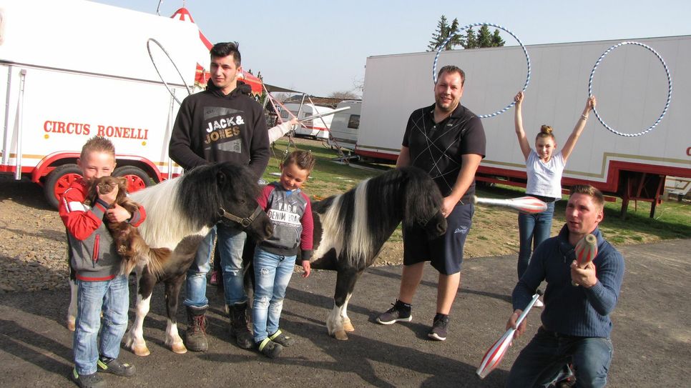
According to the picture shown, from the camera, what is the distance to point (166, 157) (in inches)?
333

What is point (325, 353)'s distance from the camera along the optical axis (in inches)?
150

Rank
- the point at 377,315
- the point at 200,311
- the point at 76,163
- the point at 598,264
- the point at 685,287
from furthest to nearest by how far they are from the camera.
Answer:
the point at 76,163, the point at 685,287, the point at 377,315, the point at 200,311, the point at 598,264

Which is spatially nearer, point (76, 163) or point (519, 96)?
point (519, 96)

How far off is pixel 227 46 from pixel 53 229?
4328 millimetres

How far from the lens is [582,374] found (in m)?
2.91

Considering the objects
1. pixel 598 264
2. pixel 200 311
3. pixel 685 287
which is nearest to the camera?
pixel 598 264

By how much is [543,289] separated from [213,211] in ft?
15.1

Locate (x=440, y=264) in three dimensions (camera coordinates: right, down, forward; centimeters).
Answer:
(82, 60, 427)

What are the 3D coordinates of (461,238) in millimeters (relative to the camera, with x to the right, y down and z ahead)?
(988, 377, 4242)

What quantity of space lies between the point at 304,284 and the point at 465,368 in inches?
82.6

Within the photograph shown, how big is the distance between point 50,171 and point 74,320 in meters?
4.69

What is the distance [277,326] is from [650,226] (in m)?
12.0

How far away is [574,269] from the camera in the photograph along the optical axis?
2621 mm

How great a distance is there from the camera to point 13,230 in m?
6.16

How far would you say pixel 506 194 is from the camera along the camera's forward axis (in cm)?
1764

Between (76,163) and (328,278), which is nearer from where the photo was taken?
(328,278)

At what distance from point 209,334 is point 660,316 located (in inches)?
186

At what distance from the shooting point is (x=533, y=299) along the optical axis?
3.16 metres

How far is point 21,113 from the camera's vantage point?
23.4ft

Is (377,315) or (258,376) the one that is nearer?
(258,376)

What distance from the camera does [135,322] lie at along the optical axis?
11.5 feet

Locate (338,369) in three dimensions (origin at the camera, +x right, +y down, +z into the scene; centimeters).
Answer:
(-5, 126, 359)
